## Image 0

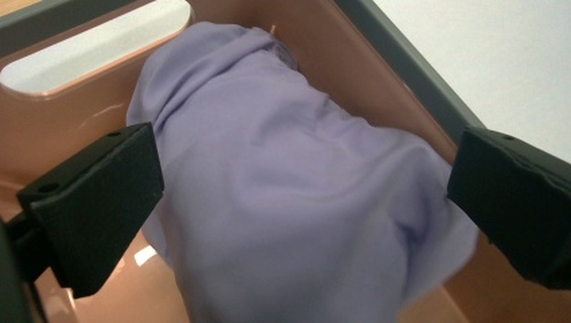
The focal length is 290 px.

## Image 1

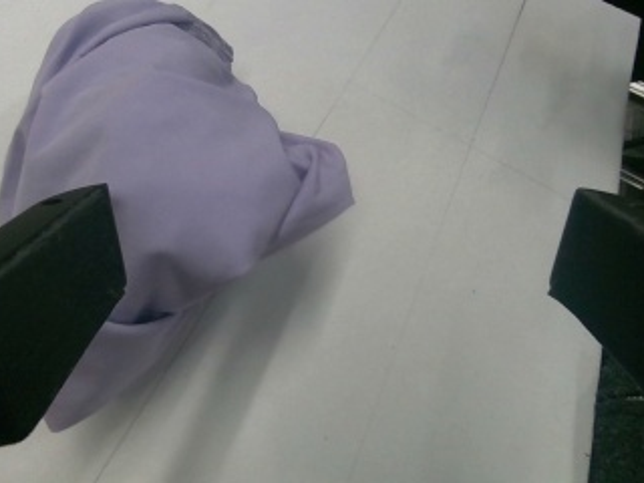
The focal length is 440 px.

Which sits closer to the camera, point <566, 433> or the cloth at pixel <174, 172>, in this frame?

cloth at pixel <174, 172>

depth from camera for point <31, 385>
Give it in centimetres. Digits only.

6.3

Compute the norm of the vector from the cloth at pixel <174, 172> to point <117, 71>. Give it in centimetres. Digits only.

5.9

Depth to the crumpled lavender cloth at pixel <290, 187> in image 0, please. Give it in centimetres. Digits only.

8.9

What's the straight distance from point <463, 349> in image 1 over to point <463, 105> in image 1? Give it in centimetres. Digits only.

17.5

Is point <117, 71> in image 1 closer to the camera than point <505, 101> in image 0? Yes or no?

yes

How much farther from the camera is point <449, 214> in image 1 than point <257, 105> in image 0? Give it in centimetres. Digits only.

16.1

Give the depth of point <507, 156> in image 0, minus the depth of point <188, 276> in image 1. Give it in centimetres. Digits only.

-6.0

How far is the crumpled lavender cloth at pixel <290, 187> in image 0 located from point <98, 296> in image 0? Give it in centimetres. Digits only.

13.0

